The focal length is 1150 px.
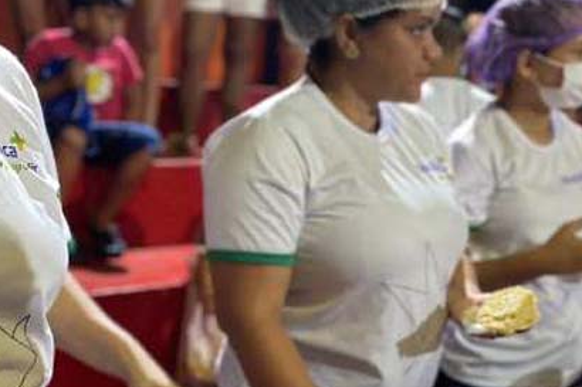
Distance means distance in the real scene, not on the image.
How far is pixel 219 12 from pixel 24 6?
41.1 inches

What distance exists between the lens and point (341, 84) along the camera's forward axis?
2049 mm

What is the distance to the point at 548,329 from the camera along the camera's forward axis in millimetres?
2649

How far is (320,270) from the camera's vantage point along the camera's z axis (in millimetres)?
1945

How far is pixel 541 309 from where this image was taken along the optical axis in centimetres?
264

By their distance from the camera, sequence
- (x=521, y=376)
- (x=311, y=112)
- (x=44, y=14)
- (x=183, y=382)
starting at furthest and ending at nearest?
(x=44, y=14), (x=183, y=382), (x=521, y=376), (x=311, y=112)

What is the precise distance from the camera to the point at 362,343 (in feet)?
6.52

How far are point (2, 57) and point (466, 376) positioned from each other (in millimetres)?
1476

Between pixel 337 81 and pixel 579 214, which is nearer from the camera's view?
pixel 337 81

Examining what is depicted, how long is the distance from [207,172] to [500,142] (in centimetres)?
97

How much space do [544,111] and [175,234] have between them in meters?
2.52

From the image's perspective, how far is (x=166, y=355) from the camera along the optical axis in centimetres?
417

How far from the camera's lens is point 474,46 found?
9.84 feet

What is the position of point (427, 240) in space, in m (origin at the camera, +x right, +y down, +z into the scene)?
(0.24, 0.08, 2.03)

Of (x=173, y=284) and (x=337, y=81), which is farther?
(x=173, y=284)

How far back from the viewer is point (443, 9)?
211 cm

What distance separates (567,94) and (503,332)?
1015 mm

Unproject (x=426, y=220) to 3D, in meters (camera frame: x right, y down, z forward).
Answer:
(0.24, 0.05, 2.04)

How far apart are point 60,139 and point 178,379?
3.41 ft

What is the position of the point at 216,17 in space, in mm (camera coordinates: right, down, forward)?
(-357, -842, 5634)

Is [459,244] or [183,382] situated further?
[183,382]

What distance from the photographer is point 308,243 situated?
1935 mm

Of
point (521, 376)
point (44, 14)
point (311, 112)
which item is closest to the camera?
point (311, 112)
